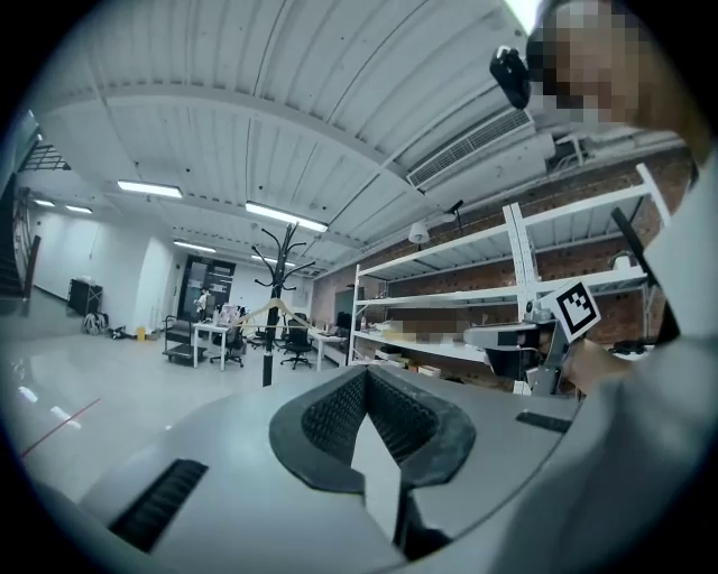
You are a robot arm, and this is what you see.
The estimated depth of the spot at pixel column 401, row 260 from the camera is 1.7 m.
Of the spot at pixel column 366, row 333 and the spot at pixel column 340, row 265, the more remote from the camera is the spot at pixel column 340, row 265.
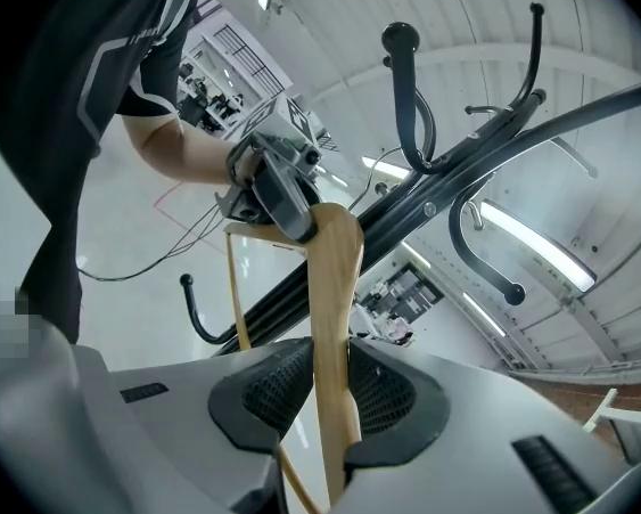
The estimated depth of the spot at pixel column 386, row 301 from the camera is 2.9 m.
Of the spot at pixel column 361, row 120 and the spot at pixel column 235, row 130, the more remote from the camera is the spot at pixel column 235, row 130.
